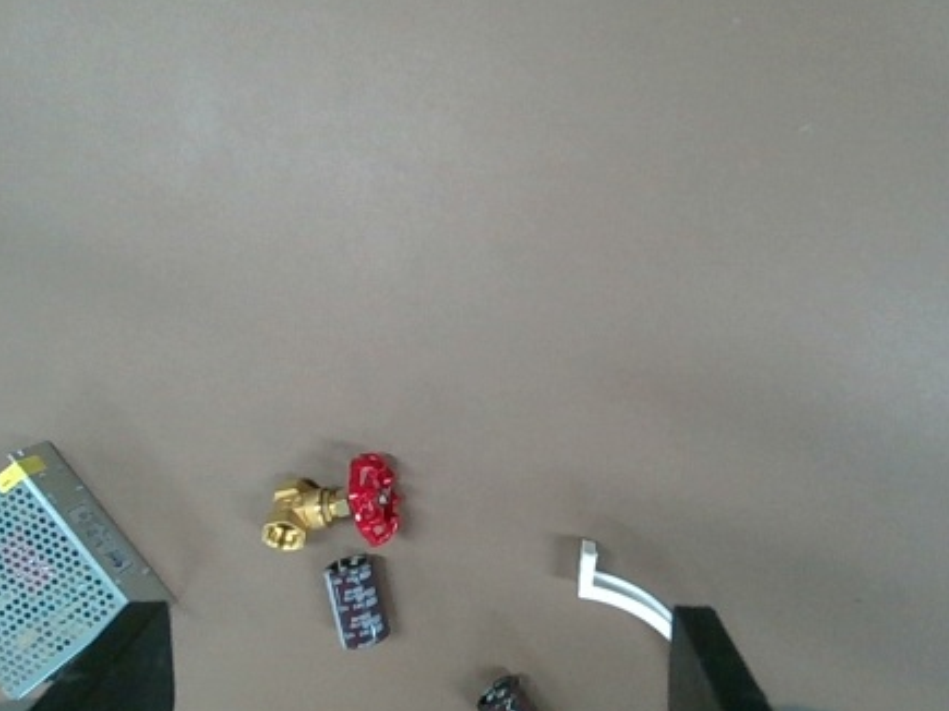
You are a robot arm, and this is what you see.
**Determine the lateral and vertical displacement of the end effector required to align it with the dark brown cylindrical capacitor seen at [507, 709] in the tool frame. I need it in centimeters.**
2.9 right, 18.2 down

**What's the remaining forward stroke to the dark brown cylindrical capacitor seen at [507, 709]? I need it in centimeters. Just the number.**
30.4

